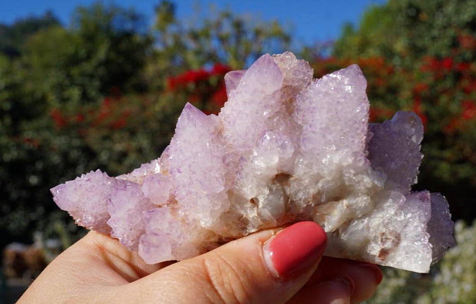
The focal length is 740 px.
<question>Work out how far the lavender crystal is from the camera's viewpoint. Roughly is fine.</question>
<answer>The estimated depth of the lavender crystal from the camera is 204 mm.</answer>
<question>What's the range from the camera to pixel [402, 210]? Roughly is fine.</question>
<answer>From where the picture was taken, pixel [402, 210] is about 205 mm away.</answer>
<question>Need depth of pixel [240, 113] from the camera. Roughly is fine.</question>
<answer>Seen from the camera, pixel [240, 113] lies at a depth of 208 mm.</answer>
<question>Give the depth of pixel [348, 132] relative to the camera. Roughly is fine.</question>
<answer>In this image, the depth of pixel [348, 132] is roughly 200 mm.</answer>
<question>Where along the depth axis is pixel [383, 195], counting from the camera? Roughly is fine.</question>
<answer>From the viewpoint of this photo, pixel [383, 195] is 208 mm away.</answer>
